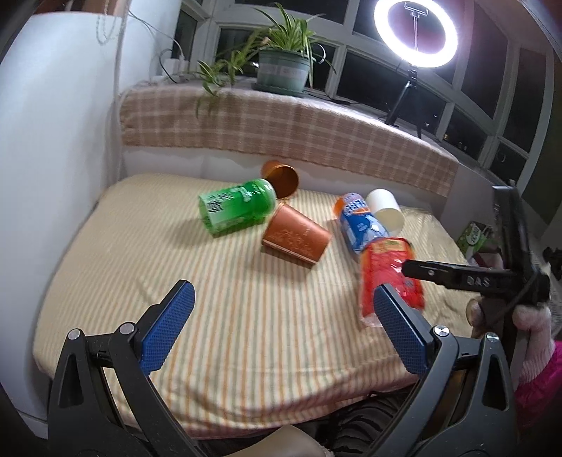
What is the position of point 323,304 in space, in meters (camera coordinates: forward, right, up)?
(0.261, 0.053, -0.105)

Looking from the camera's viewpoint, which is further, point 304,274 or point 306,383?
point 304,274

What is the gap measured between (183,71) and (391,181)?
26.92 inches

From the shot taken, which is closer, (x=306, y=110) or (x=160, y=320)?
(x=160, y=320)

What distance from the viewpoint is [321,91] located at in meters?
1.024

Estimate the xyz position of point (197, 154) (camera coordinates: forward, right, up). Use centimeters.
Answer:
(44.1, -18.8, 15.1)

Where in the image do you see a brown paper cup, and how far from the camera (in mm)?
[299,239], 283 mm

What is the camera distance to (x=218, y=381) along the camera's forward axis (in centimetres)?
16.1

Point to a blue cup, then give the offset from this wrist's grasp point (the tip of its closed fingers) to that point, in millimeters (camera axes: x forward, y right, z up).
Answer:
(358, 221), offset (206, 124, 37)

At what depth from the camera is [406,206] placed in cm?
53.1

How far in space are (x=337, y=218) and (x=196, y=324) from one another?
32.2 centimetres

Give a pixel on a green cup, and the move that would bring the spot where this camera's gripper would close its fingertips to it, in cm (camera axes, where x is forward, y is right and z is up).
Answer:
[235, 207], offset (18.3, -6.8, 5.6)

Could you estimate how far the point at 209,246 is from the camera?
0.986ft

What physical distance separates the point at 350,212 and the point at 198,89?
0.382 meters

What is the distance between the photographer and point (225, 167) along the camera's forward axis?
1.535 feet

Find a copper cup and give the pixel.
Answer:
(281, 179)

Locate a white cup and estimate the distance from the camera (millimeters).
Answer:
(384, 210), 367 millimeters

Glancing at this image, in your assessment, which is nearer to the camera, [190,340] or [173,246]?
[190,340]

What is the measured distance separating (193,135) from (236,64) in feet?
0.572

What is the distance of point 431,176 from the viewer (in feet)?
1.654

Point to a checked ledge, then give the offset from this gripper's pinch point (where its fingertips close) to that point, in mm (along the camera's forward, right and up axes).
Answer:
(281, 129), offset (291, -1, 226)

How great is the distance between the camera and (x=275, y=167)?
1.331ft

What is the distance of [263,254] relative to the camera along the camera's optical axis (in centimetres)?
31.2
